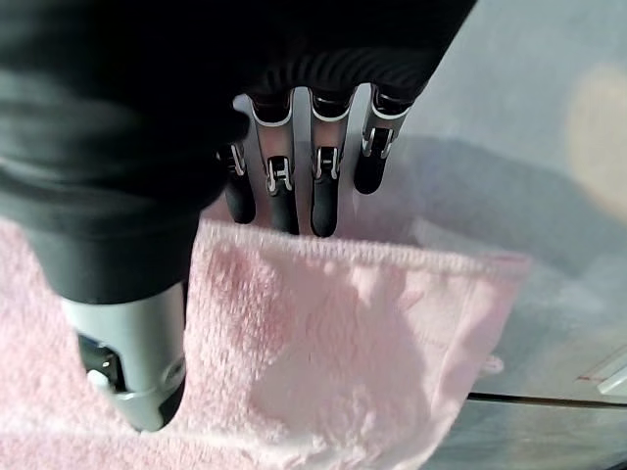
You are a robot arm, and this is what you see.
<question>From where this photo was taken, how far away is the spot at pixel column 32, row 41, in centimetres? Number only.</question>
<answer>3.8</answer>
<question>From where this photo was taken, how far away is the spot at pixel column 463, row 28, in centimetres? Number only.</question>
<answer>12.9</answer>
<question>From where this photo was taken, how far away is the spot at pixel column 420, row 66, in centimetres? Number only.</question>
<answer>7.3</answer>
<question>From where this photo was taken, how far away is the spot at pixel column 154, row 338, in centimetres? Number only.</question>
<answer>7.0</answer>
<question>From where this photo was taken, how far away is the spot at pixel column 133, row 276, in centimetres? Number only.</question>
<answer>5.8</answer>
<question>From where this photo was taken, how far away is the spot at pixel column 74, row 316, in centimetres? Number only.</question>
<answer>6.0</answer>
